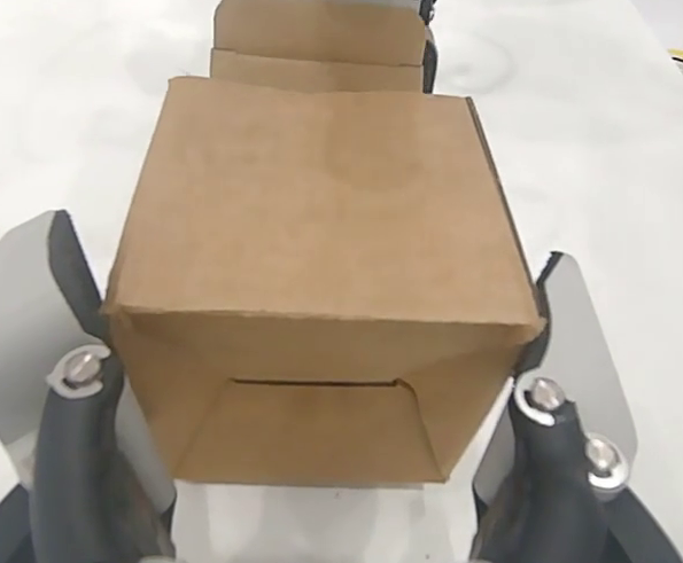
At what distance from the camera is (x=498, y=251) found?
11.3 centimetres

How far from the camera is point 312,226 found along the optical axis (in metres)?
0.11

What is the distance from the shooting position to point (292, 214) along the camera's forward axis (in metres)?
0.11

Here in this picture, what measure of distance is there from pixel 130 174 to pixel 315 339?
159 mm

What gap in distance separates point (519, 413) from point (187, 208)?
0.241ft

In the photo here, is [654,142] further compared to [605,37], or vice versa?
[605,37]

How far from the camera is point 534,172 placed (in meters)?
0.27

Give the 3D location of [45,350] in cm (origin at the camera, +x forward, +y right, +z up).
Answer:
(8.9, -4.9, -1.2)

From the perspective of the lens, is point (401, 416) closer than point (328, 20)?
Yes

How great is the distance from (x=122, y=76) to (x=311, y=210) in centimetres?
20.2

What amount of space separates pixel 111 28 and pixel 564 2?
31.0cm

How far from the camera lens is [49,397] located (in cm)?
8.3

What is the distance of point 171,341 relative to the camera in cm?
10.2

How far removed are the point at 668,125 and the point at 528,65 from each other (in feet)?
0.28

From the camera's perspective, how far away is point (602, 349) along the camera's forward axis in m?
0.10

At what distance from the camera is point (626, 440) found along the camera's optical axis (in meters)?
0.09

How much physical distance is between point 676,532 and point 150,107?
0.866ft

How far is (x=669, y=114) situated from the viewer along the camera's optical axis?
1.049 feet

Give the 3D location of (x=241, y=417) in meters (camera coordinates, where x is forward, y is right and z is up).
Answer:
(0.126, -0.023, -0.031)

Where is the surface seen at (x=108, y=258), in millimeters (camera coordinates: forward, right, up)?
(200, -86, 8)

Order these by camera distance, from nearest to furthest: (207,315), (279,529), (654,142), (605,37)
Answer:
(207,315) < (279,529) < (654,142) < (605,37)

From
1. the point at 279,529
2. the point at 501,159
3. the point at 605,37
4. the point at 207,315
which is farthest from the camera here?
the point at 605,37

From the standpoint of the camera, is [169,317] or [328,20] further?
[328,20]
